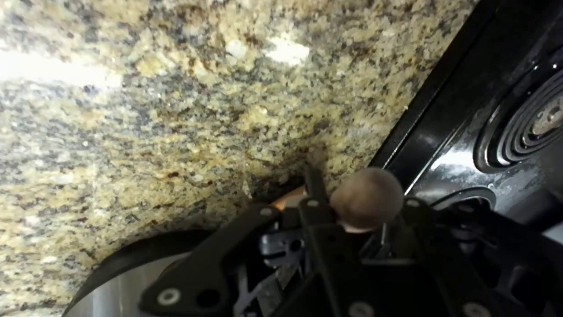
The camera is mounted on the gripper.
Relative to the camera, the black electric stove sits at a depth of 339 millimetres.
